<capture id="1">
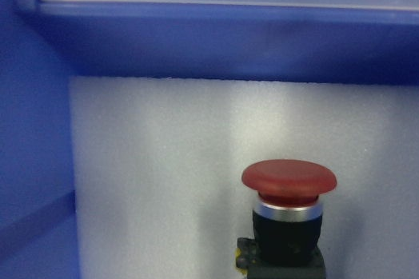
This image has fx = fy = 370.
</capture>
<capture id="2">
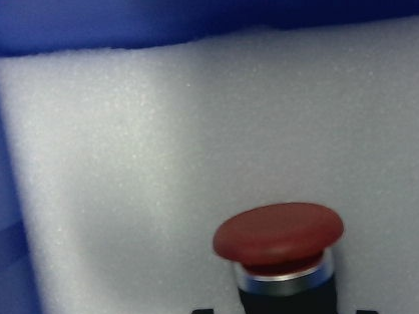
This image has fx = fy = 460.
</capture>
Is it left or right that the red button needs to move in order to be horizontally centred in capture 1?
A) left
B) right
A
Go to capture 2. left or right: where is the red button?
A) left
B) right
B
